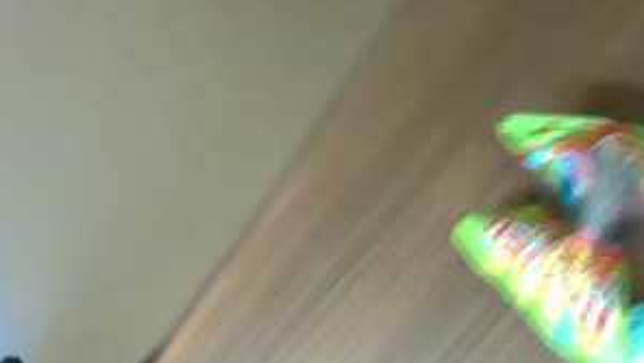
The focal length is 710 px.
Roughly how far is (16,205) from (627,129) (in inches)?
16.84

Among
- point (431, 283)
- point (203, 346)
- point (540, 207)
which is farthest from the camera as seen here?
point (203, 346)

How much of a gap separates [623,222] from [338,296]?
252mm

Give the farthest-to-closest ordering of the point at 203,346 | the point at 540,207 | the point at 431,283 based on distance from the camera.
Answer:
the point at 203,346 > the point at 431,283 > the point at 540,207

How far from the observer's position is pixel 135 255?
2.052 feet

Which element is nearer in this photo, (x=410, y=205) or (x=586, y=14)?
(x=586, y=14)

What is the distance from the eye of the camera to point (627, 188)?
43.0 centimetres

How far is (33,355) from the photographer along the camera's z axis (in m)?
0.624

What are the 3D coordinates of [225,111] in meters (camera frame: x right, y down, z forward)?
(-0.079, -0.058, 0.588)

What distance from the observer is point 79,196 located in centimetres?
55.2

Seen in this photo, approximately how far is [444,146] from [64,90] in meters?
0.293

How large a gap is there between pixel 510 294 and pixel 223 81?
0.277 m

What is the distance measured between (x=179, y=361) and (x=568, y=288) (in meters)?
0.408

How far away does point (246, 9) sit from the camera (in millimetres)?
540

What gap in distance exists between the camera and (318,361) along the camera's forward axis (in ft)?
1.987

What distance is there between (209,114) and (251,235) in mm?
151

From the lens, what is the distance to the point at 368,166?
623mm

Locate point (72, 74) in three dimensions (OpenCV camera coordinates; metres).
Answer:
(-0.168, -0.073, 0.488)

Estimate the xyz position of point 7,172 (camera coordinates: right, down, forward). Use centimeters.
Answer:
(-21.6, -0.7, 50.3)

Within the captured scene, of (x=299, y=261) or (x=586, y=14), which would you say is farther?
(x=299, y=261)

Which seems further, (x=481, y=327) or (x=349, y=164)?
(x=349, y=164)

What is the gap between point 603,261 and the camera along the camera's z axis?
438mm

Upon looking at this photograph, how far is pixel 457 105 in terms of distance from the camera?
583 millimetres
